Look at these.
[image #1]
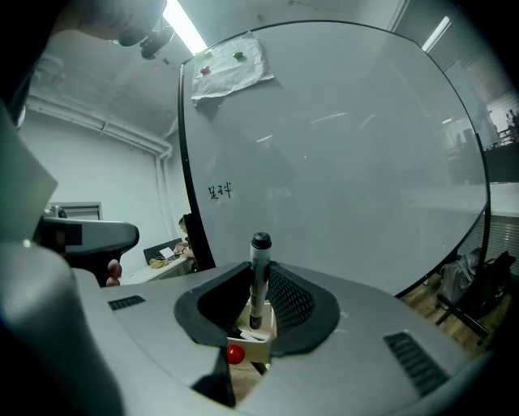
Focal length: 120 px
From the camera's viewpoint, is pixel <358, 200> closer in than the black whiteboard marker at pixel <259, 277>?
No
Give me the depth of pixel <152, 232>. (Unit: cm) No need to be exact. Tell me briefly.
Pixel <152, 232> appears at a camera distance of 160 cm.
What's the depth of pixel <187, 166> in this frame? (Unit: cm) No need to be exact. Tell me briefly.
The range from the camera to pixel <187, 166> is 23 cm.
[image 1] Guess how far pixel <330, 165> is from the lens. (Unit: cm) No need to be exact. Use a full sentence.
The distance from the camera to pixel <330, 165> comes out to 18 cm.
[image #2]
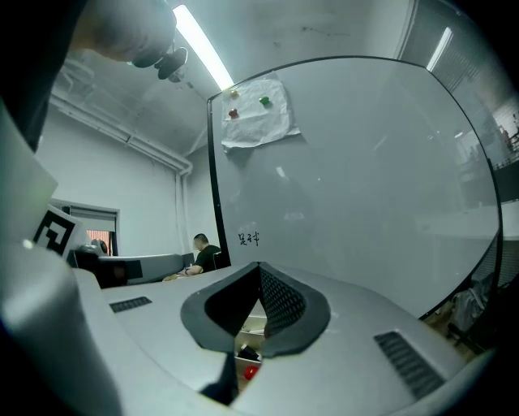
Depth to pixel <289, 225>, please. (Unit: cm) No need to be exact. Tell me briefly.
Along the camera's viewing axis, pixel <289, 225> is 23 cm out.
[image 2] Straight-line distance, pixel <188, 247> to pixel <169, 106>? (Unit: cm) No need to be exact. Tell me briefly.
The distance separating pixel <188, 247> and pixel <169, 106> is roughly 259 cm.
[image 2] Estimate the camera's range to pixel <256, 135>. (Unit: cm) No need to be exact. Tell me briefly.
The distance from the camera to pixel <256, 135> is 27 cm.
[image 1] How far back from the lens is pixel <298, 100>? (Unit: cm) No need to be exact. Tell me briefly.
The depth of pixel <298, 100> is 18 cm.
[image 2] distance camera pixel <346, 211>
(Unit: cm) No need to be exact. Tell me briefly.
Measured from the camera, pixel <346, 211> is 20 cm away.
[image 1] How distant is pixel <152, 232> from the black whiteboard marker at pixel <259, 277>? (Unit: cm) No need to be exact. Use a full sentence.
The distance separating the black whiteboard marker at pixel <259, 277> and pixel <152, 232> is roughly 233 cm.
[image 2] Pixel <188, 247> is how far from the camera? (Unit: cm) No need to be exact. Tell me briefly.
The photo places pixel <188, 247> at a depth of 213 cm.
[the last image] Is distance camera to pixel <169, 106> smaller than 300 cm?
Yes
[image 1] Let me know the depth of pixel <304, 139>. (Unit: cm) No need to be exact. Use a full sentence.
The distance from the camera to pixel <304, 139> comes out to 18 cm.
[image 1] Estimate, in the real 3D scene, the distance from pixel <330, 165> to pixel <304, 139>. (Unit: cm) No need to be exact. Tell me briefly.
From pixel <330, 165> to pixel <304, 139> it is 6 cm.
